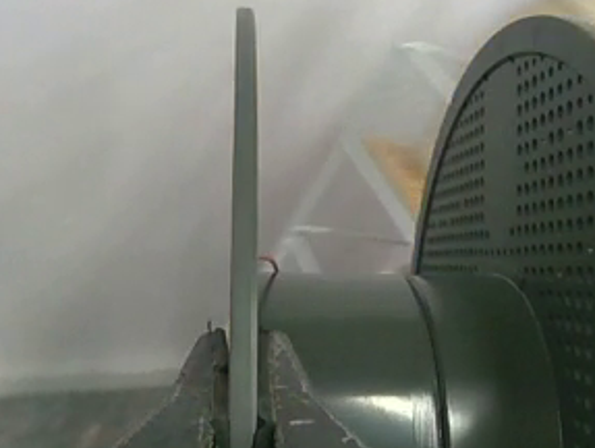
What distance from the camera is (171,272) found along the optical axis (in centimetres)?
79.5

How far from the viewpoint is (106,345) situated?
82.7 centimetres

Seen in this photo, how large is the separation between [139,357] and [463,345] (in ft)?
2.403

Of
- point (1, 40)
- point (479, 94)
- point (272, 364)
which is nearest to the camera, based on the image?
point (272, 364)

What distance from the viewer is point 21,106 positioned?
0.596m

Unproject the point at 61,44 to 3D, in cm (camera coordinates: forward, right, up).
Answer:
(57.8, -17.0, 12.8)

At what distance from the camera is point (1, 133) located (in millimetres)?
603

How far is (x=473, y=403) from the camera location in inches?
6.49

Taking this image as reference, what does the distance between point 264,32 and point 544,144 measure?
1.655 feet

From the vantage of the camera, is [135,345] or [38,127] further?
[135,345]

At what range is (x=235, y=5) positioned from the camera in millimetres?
622

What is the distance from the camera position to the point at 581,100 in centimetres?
15.8

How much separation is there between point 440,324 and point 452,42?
0.617 m

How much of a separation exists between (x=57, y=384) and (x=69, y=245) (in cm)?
17.5

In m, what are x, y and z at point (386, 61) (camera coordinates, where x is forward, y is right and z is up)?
(0.731, 0.078, 0.144)

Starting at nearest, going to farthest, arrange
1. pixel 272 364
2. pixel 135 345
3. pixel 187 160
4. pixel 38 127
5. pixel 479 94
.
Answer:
pixel 272 364, pixel 479 94, pixel 38 127, pixel 187 160, pixel 135 345

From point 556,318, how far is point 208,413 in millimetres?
90

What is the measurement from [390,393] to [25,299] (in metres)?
0.625

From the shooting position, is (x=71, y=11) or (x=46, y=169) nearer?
(x=71, y=11)

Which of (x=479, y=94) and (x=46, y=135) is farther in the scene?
(x=46, y=135)

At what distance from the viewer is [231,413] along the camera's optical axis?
0.103 metres

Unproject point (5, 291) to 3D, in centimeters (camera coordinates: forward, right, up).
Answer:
(71.3, -26.2, -6.0)

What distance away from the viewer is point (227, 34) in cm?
63.6
